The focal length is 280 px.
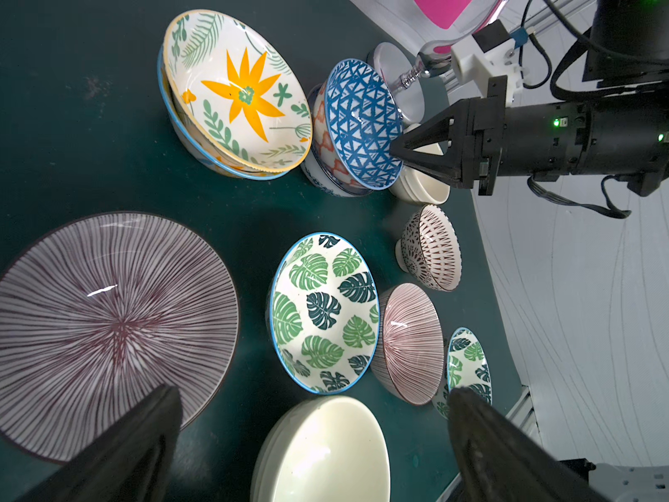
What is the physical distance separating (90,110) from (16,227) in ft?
0.291

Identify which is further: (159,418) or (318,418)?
(318,418)

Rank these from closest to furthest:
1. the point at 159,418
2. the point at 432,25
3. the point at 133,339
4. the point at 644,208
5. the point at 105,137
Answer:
the point at 159,418
the point at 133,339
the point at 105,137
the point at 644,208
the point at 432,25

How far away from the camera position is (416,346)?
34.6cm

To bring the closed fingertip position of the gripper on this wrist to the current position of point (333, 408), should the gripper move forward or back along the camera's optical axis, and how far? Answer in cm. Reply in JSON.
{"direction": "forward", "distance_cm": 11.8}

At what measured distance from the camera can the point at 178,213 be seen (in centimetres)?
21.2

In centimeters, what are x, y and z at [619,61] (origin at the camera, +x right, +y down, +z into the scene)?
(19.4, -12.1, 20.2)

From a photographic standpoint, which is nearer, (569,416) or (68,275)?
(68,275)

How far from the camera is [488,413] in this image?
0.082 metres

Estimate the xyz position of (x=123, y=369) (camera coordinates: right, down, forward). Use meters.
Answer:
(-0.126, 0.066, 0.160)

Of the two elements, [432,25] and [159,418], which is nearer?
[159,418]

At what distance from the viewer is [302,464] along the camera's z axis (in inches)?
9.23

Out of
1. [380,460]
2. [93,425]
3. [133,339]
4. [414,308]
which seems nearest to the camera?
[93,425]

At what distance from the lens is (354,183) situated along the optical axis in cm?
26.4

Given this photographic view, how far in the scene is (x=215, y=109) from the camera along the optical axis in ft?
0.750

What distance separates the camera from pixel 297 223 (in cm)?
29.7

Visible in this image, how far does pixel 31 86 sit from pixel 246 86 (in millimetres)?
146

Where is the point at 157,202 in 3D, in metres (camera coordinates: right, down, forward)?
(-0.135, -0.034, 0.203)

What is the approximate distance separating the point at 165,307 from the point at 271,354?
10.1cm

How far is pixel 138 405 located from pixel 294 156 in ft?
0.619

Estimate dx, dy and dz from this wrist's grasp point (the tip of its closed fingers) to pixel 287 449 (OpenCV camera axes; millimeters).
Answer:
(-23, 70, 83)

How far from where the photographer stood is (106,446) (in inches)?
2.54

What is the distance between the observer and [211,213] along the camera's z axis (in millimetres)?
232

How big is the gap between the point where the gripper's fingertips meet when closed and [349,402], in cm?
13.9

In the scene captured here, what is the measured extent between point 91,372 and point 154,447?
10.8 centimetres

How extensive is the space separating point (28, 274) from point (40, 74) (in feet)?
0.461

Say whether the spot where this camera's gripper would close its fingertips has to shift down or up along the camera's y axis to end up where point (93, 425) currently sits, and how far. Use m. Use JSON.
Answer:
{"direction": "down", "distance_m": 0.033}
